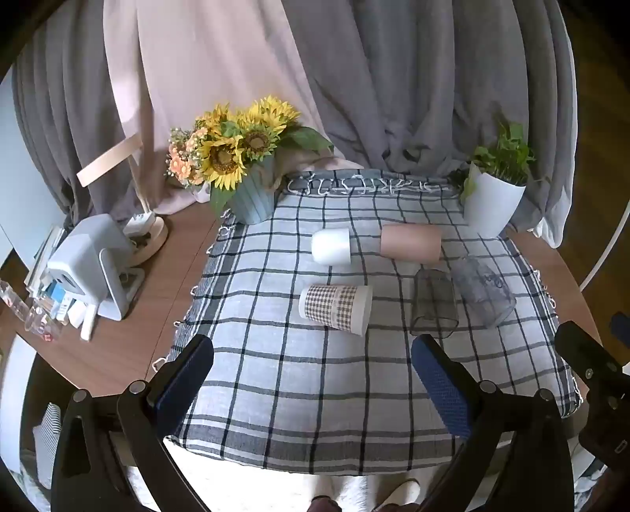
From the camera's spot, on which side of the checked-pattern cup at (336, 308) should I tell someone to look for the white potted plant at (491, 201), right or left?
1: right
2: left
1: right
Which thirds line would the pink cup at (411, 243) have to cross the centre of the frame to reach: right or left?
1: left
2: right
1: left
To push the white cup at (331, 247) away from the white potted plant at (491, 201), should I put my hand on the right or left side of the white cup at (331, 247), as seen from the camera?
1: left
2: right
2: right
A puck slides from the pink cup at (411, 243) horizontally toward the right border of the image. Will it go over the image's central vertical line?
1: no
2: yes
1: no
